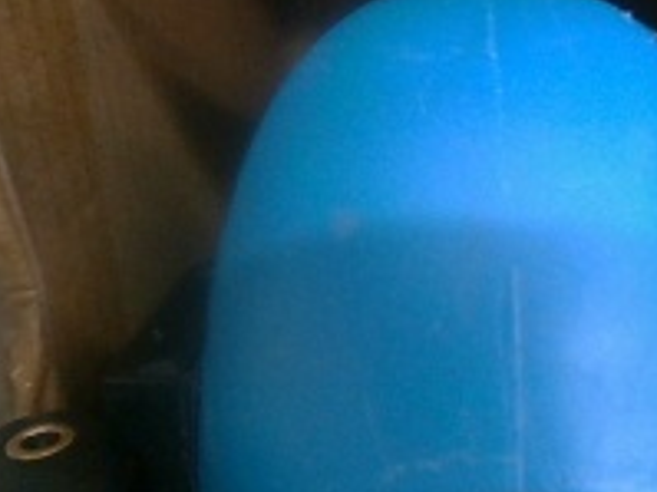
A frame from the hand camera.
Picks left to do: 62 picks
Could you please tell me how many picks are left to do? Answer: There are 62 picks left to do.
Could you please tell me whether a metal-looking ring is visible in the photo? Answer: Yes, a metal-looking ring is visible.
Check: the point @ (493, 295) nearer than 1 inch to camera? Answer: No.
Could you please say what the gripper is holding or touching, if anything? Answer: Unclear; no gripper can be clearly made out.
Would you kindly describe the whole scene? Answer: A smooth, rounded blue object with light scuffs and a faint vertical seam fills much of the view. To its left are brown surfaces and dark shadowed areas, with a small metal-looking ring near the lower left corner. The image is rather blurry.
